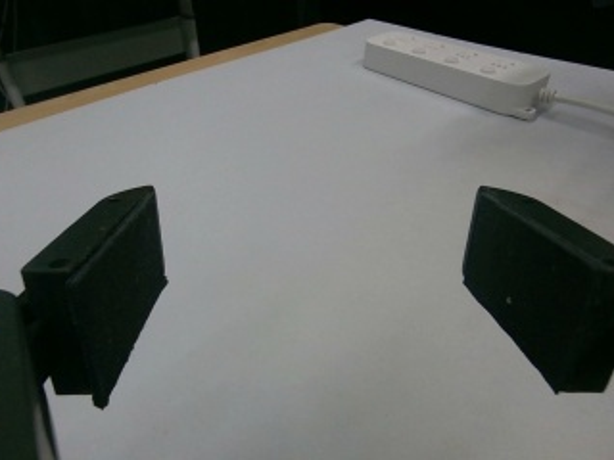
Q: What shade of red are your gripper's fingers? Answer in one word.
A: Black
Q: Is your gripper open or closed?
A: Your gripper is open, with its two jaws spread apart.
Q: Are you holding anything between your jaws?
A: No, nothing is held.
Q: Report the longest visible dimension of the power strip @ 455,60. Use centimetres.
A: 20.4 centimetres.
